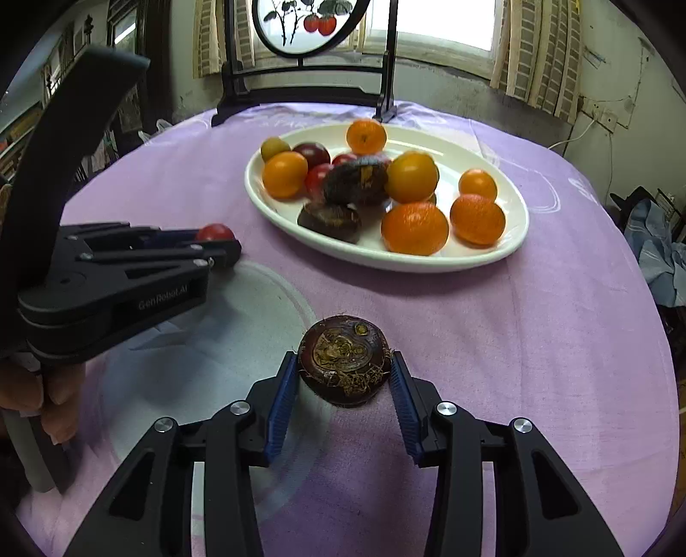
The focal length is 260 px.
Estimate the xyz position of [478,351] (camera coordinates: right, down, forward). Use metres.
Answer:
(0.078, 0.035, 0.138)

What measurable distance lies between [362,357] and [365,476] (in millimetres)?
56

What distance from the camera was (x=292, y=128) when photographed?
34.8cm

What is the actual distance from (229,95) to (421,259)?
0.579 metres

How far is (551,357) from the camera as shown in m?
0.130

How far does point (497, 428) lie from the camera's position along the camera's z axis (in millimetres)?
70

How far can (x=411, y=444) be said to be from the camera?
7.3 cm

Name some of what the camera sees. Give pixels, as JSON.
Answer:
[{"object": "water chestnut", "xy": [344, 361]}]

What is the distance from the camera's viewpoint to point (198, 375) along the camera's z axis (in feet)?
0.407

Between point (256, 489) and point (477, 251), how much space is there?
204mm

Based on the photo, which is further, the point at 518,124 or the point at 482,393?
the point at 518,124

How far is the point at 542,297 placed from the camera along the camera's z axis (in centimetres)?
16.0

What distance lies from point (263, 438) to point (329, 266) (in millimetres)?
124

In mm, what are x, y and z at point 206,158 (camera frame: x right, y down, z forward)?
(-191, -184, 295)

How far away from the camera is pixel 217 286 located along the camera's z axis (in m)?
0.162

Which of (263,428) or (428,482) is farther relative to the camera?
(428,482)

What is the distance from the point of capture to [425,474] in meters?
0.097

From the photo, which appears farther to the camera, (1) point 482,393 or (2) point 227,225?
(2) point 227,225
